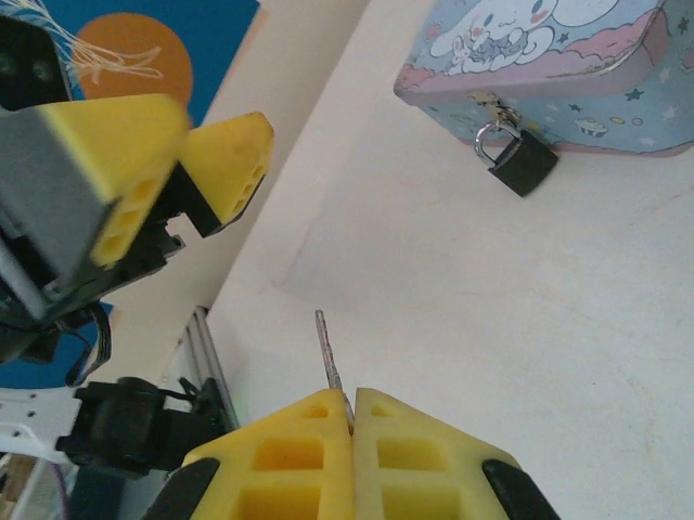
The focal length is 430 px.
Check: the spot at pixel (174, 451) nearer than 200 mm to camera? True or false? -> False.
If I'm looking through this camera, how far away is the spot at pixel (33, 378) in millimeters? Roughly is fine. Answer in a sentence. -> The distance from the camera to the spot at pixel (33, 378) is 650 mm.
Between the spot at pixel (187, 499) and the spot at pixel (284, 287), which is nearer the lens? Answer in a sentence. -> Between the spot at pixel (284, 287) and the spot at pixel (187, 499), the one closer to the camera is the spot at pixel (187, 499).
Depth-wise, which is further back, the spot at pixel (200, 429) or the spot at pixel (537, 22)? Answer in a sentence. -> Ranking the spot at pixel (200, 429) and the spot at pixel (537, 22) by depth, the farther comes out as the spot at pixel (200, 429).
